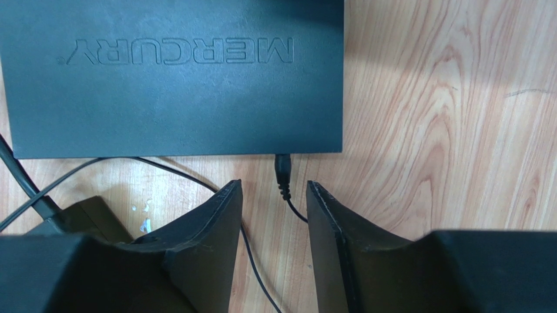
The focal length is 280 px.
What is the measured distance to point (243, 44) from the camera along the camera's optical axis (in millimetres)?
131

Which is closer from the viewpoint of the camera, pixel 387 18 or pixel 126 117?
pixel 126 117

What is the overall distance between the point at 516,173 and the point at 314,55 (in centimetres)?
14.7

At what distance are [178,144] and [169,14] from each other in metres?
0.060

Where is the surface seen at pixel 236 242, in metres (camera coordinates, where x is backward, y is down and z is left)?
(-0.122, 0.038, 0.017)

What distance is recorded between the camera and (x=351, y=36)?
156mm

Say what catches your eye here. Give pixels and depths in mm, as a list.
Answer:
- counter (425, 130): 165 mm
- plug (283, 171): 154 mm

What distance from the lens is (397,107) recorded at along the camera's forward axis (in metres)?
0.162

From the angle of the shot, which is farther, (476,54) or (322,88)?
(476,54)

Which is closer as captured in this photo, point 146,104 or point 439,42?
point 146,104

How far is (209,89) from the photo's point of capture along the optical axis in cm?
13.3

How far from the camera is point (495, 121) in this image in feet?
0.544

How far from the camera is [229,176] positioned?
0.164 meters

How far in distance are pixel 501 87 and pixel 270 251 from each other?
0.168 metres

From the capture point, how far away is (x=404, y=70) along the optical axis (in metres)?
0.160

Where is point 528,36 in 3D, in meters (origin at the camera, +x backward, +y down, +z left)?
(-0.160, -0.069, -0.146)

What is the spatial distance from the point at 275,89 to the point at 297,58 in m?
0.018

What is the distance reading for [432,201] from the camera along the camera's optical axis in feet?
0.561
